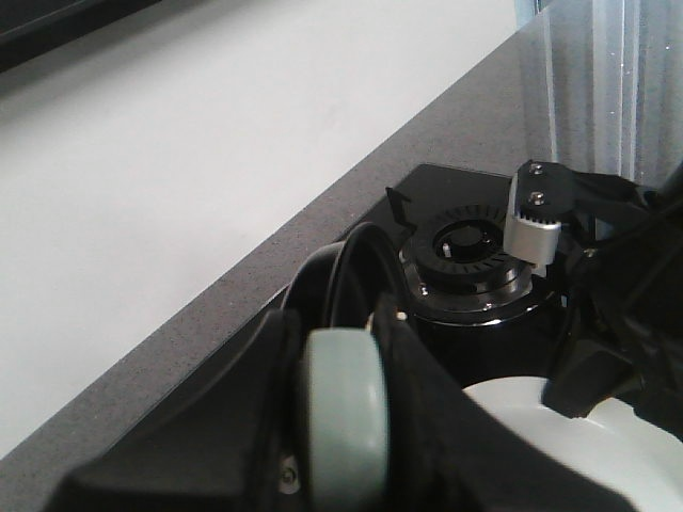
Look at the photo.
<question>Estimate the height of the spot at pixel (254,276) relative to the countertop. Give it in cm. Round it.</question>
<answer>0</answer>
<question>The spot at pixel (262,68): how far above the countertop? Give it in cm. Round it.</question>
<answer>20</answer>
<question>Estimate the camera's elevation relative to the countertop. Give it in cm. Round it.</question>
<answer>36</answer>
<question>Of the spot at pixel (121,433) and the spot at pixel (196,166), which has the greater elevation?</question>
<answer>spot at pixel (196,166)</answer>
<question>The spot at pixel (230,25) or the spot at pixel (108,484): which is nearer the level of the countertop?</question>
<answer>spot at pixel (230,25)</answer>
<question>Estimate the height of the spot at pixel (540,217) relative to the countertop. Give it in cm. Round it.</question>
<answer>20</answer>
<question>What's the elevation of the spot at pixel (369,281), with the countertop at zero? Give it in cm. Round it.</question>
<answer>23</answer>
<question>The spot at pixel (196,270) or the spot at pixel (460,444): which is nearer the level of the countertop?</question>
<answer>spot at pixel (196,270)</answer>
